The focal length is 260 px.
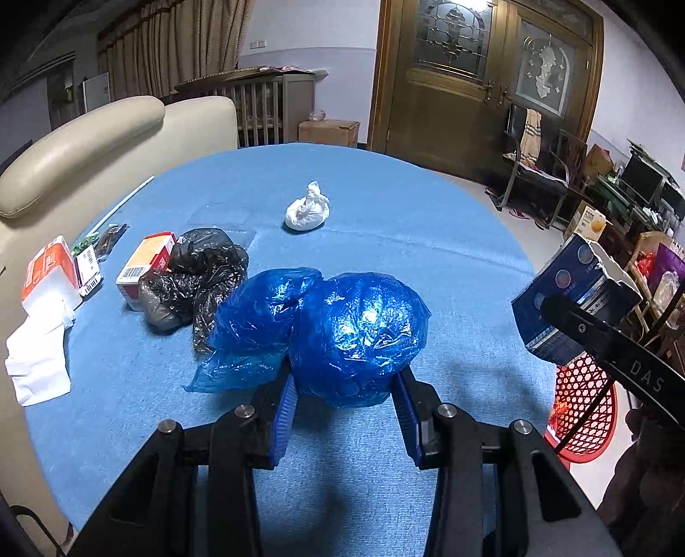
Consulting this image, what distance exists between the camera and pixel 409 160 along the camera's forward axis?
2.373 metres

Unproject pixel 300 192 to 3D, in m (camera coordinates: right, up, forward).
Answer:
(-0.070, 0.175, 0.427)

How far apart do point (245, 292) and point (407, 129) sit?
2674 millimetres

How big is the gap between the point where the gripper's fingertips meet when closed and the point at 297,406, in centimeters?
8.3

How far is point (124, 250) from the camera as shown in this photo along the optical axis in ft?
1.017

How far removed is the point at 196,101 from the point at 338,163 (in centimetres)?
59.6

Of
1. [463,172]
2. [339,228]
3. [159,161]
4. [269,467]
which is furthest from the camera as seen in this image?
[463,172]

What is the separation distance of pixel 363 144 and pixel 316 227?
95.58 inches

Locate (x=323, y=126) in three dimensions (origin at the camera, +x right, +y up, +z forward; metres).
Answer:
(-0.143, 1.406, 1.886)

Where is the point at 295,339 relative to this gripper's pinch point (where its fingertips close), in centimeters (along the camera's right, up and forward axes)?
(-1.8, 1.7, -3.0)

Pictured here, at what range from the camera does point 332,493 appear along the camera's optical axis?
14.2cm

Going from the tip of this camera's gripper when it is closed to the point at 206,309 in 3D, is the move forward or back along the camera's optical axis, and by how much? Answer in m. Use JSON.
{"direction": "forward", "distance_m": 0.076}

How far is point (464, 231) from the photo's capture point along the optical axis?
1.237 ft

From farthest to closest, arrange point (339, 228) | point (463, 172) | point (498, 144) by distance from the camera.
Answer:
point (463, 172) → point (498, 144) → point (339, 228)

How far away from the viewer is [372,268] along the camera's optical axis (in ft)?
0.985

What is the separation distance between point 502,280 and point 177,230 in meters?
0.476

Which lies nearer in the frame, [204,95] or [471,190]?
[204,95]

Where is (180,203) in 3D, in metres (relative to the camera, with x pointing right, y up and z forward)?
(-0.300, 0.170, 0.404)

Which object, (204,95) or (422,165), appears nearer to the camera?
(204,95)

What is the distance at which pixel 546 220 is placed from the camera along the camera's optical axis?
6.068ft

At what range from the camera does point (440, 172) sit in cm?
230.0

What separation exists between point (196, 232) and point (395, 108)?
100.79 inches

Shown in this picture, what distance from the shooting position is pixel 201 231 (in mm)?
212

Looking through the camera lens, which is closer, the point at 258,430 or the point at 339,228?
the point at 258,430

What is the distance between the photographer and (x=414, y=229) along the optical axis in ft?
1.200

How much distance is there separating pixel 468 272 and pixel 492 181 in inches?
104.63

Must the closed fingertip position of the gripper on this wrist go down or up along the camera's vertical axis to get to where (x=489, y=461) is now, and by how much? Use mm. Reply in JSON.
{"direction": "down", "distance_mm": 18}
